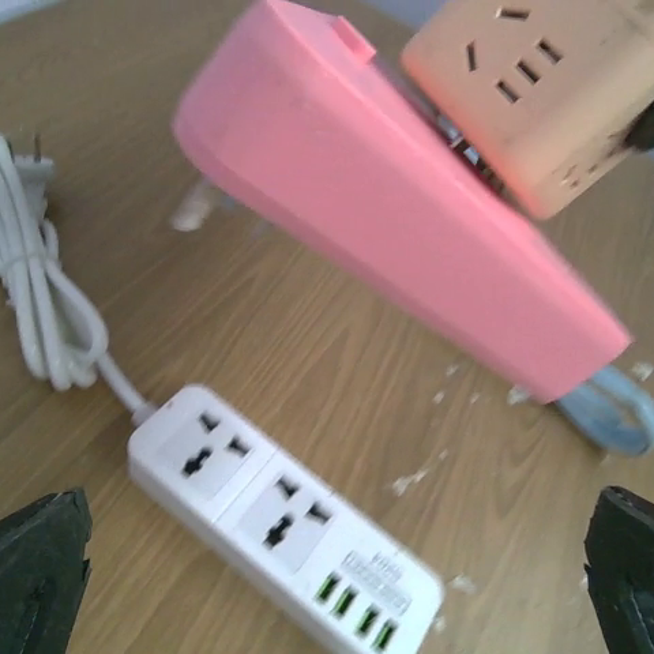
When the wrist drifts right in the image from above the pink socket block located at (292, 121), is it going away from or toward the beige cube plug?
toward
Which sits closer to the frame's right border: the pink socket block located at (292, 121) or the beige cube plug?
the beige cube plug
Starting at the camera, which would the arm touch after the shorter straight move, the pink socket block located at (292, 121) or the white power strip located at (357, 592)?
the pink socket block
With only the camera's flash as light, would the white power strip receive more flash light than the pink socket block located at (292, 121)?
no
